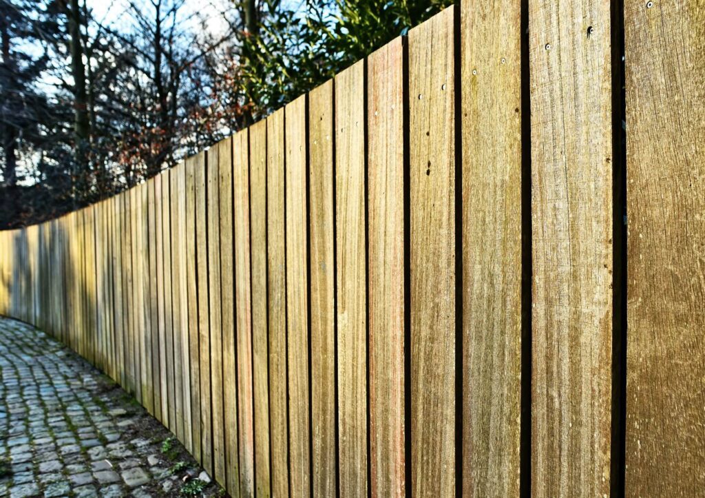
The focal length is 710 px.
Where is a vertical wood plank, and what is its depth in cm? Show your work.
Position in the image: (434, 259)
Edge pixels: (434, 19), (434, 495)
Span in the image = 495 - 19 = 476 px
Physical span: about 122.0 cm
Depth = focal length * physical span / span in the image = 710 * 122.0 / 476 = 182.0 cm
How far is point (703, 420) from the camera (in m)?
1.314
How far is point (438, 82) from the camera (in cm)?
179.3
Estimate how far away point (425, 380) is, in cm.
184.8
